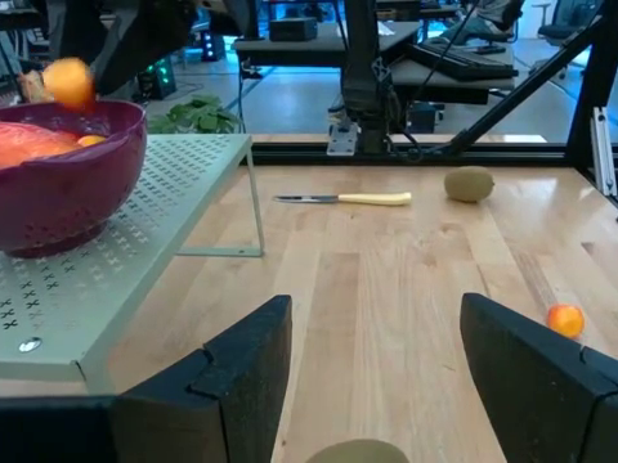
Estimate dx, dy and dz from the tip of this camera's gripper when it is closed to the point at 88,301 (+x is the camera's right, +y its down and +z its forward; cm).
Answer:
(-13.5, 1.8, 12.1)

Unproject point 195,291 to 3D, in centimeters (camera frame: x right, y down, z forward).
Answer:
(-12.7, 6.8, 47.8)

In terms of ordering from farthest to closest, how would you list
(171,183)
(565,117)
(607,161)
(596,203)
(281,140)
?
(565,117)
(281,140)
(607,161)
(596,203)
(171,183)

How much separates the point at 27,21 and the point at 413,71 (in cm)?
406.1

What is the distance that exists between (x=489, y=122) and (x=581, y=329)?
1.470 ft

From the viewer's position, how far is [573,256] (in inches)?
19.16

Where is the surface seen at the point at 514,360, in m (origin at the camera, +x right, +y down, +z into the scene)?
(0.039, 0.024, 0.076)

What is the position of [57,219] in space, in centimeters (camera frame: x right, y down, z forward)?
(-13.6, -0.7, 23.4)

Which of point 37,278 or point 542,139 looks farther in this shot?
point 542,139

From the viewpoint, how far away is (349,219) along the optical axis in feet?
1.958

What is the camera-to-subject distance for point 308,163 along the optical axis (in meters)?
0.782

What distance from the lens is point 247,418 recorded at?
0.072 metres

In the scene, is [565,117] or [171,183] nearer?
[171,183]

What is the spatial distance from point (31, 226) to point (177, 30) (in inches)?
6.71

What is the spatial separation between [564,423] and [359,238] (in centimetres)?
49.0

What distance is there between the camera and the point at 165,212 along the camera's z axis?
31.2cm

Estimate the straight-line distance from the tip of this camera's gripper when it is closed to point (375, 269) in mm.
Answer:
389

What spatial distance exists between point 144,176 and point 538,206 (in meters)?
0.536

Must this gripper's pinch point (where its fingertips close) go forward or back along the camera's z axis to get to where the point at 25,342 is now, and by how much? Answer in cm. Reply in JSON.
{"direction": "forward", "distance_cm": 9.6}

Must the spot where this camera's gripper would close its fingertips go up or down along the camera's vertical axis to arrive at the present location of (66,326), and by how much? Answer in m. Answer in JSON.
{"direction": "down", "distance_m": 0.027}

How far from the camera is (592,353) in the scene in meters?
0.068

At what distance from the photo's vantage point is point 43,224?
23.1cm

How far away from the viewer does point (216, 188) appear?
358 mm

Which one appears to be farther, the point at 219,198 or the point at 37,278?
the point at 219,198

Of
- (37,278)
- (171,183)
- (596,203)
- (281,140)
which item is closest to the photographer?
(37,278)

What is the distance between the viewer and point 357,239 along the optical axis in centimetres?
55.1

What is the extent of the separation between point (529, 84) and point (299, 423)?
2.131 feet
